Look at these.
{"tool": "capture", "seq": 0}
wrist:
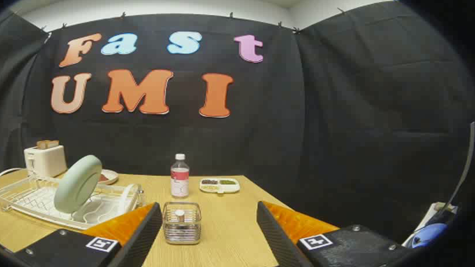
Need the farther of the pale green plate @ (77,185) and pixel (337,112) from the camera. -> pixel (337,112)
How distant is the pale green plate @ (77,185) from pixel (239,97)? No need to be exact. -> approximately 84 cm
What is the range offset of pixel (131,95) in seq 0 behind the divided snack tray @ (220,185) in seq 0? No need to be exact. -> approximately 12 cm
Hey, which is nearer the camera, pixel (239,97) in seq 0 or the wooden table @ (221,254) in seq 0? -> the wooden table @ (221,254) in seq 0
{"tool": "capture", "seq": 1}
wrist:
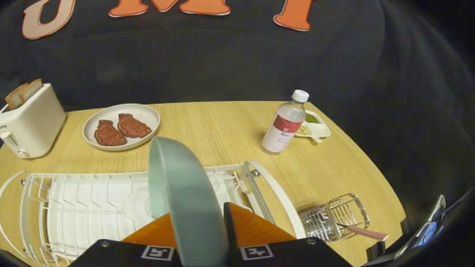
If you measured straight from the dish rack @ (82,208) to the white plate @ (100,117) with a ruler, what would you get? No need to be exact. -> approximately 29 cm
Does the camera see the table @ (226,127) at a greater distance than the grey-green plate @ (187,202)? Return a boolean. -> true
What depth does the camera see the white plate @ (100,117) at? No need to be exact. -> approximately 40 cm
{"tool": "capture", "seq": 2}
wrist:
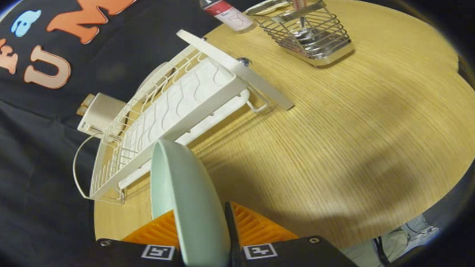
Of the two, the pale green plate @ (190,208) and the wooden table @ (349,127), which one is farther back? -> the wooden table
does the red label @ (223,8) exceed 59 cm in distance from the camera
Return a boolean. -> false
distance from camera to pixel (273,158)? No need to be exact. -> approximately 19 cm
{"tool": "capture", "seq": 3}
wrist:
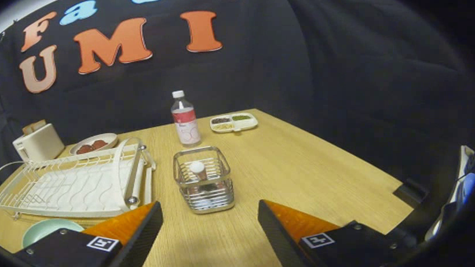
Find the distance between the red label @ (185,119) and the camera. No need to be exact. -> approximately 47 cm
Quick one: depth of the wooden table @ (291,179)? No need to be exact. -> approximately 33 cm
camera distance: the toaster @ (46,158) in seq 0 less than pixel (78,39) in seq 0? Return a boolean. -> true
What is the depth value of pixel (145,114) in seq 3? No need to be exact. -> approximately 73 cm
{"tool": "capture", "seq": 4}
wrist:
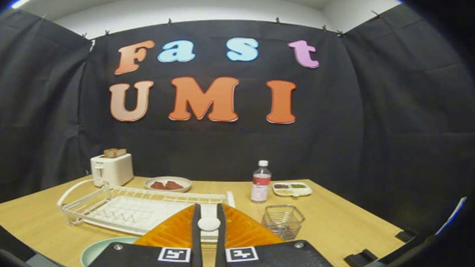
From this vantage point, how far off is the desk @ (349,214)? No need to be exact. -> approximately 46 cm
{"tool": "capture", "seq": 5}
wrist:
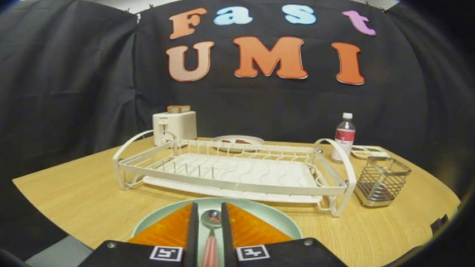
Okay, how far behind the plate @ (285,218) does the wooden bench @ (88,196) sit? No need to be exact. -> approximately 5 cm
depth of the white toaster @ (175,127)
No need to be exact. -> approximately 65 cm
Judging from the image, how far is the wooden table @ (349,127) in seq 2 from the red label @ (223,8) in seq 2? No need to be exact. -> approximately 40 cm
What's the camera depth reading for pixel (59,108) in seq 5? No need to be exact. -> approximately 61 cm
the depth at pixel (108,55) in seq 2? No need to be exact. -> approximately 60 cm
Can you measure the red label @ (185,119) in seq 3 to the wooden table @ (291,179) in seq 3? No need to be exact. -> approximately 30 cm
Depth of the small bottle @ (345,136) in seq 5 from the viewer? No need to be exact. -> approximately 51 cm
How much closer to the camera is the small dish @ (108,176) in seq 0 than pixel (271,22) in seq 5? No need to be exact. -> 20 cm
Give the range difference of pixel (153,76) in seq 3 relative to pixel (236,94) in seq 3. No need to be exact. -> approximately -12 cm
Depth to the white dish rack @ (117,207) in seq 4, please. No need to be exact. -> approximately 45 cm
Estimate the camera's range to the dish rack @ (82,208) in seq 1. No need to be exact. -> approximately 22 cm
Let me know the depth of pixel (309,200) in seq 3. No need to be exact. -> approximately 27 cm
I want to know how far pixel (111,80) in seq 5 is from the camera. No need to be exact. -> approximately 88 cm
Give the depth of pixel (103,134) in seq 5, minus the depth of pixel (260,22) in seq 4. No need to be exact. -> -15 cm
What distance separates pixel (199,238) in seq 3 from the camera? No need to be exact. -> approximately 22 cm
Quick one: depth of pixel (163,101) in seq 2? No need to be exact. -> approximately 40 cm
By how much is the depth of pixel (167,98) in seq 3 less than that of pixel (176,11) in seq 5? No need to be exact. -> 21 cm
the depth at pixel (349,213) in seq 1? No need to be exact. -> approximately 32 cm
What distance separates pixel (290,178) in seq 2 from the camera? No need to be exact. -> approximately 17 cm
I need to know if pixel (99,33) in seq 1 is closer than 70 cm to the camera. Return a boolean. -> true
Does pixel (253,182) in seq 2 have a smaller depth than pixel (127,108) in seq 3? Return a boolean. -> true
